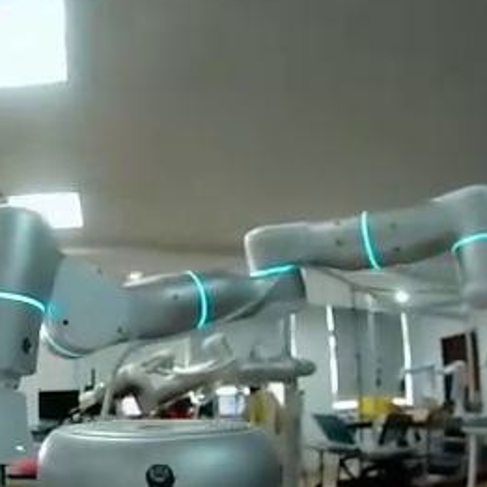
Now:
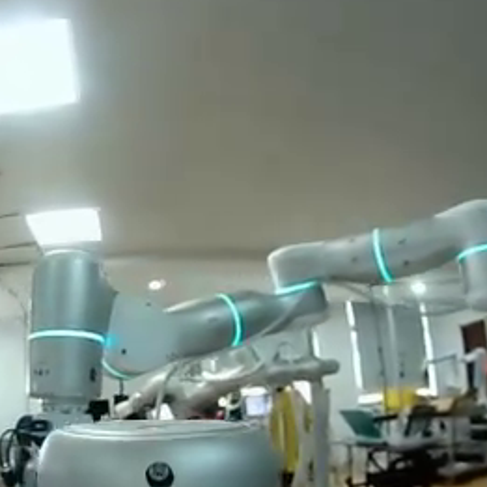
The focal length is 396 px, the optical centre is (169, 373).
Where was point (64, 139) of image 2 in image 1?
[50, 119]
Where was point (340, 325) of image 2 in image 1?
[318, 329]
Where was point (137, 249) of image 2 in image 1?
[119, 238]
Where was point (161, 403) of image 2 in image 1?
[126, 395]
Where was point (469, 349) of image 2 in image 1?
[448, 362]
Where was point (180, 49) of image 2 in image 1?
[175, 34]
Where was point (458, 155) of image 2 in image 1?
[451, 165]
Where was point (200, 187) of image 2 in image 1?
[186, 179]
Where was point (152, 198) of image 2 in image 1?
[135, 187]
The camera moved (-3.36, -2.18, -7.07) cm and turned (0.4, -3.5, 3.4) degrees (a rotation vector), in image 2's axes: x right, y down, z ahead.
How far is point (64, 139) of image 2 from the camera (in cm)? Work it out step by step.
Match in image 1: (50, 119)
Lens distortion: too large to triangulate
Depth by eye ~ 202.3 cm
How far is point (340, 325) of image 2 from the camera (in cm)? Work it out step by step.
Match in image 1: (318, 329)
Lens distortion: too large to triangulate
Depth by eye ~ 509.0 cm
